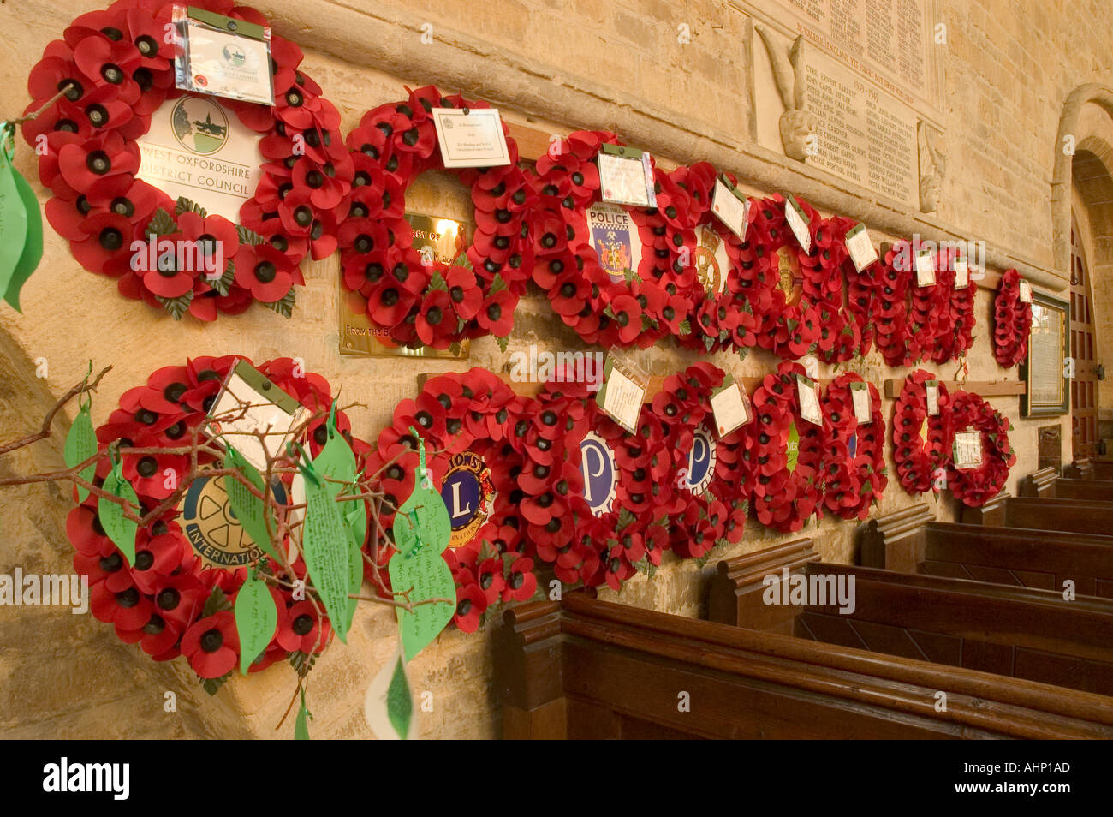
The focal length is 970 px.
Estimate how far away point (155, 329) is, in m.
1.319
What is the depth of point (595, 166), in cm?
184.9
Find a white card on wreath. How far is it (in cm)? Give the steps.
Position in the image: (471, 137)
Opposite edges: (433, 121), (508, 154)
Apparent size = √((508 - 433)² + (154 - 121)²) = 82 px
Physical size ≈ 13.8 cm
Depth = focal length × physical size / apparent size = 970 × 13.8 / 82 = 163.2 cm
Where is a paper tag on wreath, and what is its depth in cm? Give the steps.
Position in the image: (254, 414)
Opposite edges: (230, 371), (276, 456)
Apparent size = √((276 - 230)² + (456 - 371)²) = 97 px
Physical size ≈ 13.5 cm
Depth = focal length × physical size / apparent size = 970 × 13.5 / 97 = 135.0 cm
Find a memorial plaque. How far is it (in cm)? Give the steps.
Position in the image: (356, 304)
Opposite edges: (359, 354), (455, 220)
Apparent size = √((455 - 359)² + (354 - 220)²) = 165 px
Physical size ≈ 26.4 cm
Depth = focal length × physical size / apparent size = 970 × 26.4 / 165 = 155.2 cm
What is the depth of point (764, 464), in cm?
225.2
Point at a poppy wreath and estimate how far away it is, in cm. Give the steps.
Position in the image: (163, 551)
Opposite edges: (193, 360), (195, 671)
Apparent size = √((195 - 193)² + (671 - 360)²) = 311 px
Physical size ≈ 41.1 cm
Depth = focal length × physical size / apparent size = 970 × 41.1 / 311 = 128.2 cm
